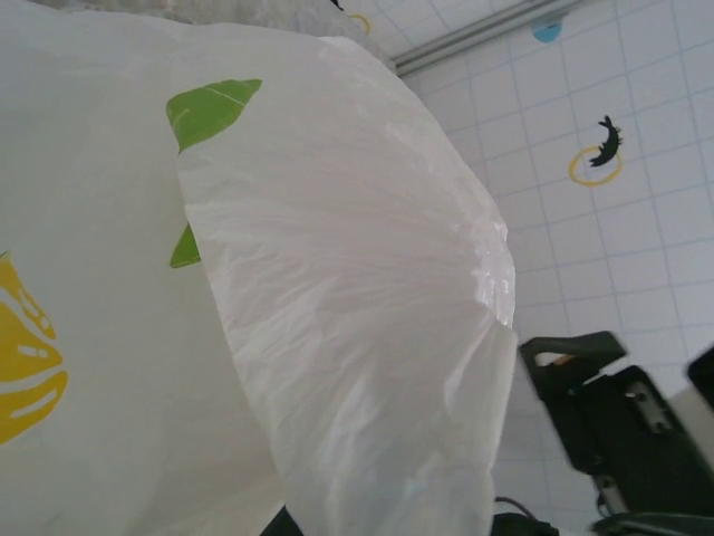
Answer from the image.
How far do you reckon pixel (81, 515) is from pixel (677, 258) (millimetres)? 840 millimetres
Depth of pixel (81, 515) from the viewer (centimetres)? 12.8 centimetres
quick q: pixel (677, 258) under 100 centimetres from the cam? yes
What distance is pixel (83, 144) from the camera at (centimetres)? 16.1 centimetres
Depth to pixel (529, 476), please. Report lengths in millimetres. 815 millimetres
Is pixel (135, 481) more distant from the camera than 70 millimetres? yes
